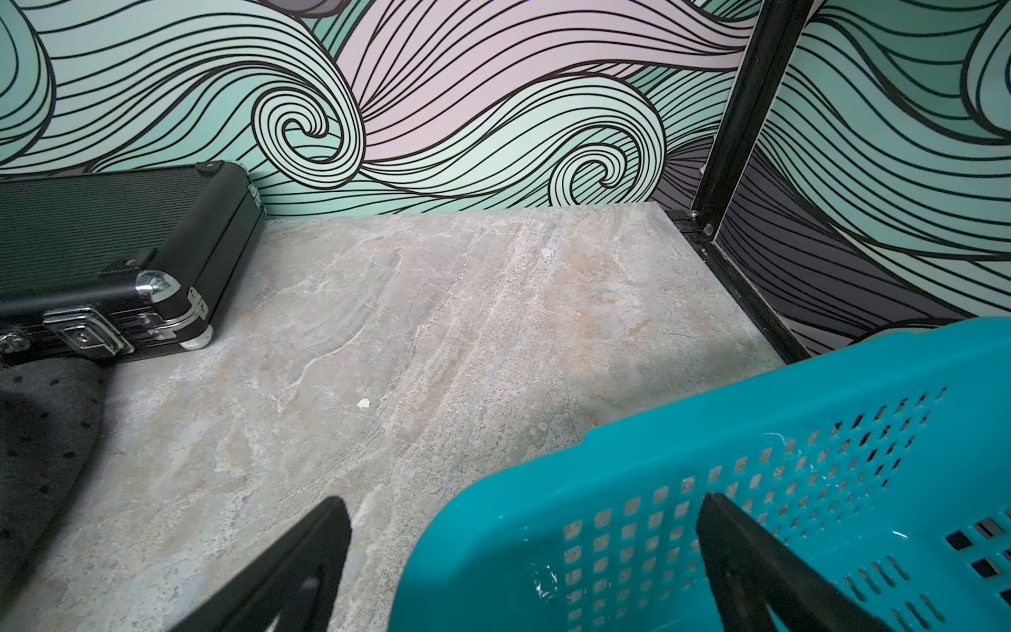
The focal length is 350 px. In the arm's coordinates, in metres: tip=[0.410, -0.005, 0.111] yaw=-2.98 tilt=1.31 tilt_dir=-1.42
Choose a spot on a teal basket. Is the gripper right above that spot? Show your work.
Teal basket: pixel (858, 446)
Where the gripper would land: (510, 529)
Error right in the image ≈ 0.147 m
Error up in the image ≈ 0.041 m
Image right, in the arm's axes = (cos(yaw), sin(yaw)) = (cos(-2.98), sin(-2.98)) = (-0.987, -0.161)
Image up, in the arm's axes = (-sin(yaw), cos(yaw)) = (0.161, -0.987)
Move = error right * image right + error up * image up = 0.147 * (-0.987, -0.161) + 0.041 * (0.161, -0.987) = (-0.138, -0.064) m
Target = tip + move = (0.410, -0.005) + (-0.138, -0.064) = (0.272, -0.069) m
Distance to move = sqrt((-0.138)^2 + (-0.064)^2) = 0.152 m
Lined up (within 0.02 m)? 0.152 >= 0.02, so no
